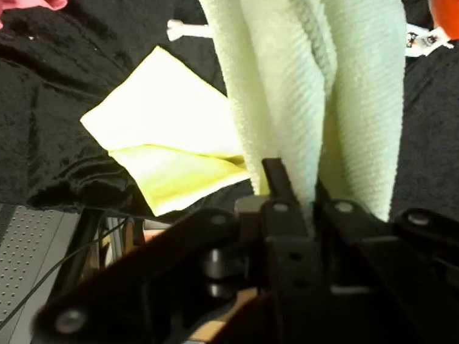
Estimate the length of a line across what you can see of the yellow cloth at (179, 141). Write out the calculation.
Real span ≈ 18.0 cm
Opposite edges: (128, 78), (217, 189)
Apparent span = √((217 − 128)² + (189 − 78)²) = 142 px
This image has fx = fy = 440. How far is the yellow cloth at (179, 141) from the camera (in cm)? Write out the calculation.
Distance from the camera = focal length × real span ÷ apparent span = 440 × 18.0 ÷ 142 = 55.8 cm
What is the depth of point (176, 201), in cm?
56.2
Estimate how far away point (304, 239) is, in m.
0.106
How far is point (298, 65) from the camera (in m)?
0.151
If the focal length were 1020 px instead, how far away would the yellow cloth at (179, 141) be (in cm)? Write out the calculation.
Distance from the camera = focal length × real span ÷ apparent span = 1020 × 18.0 ÷ 142 = 129.3 cm
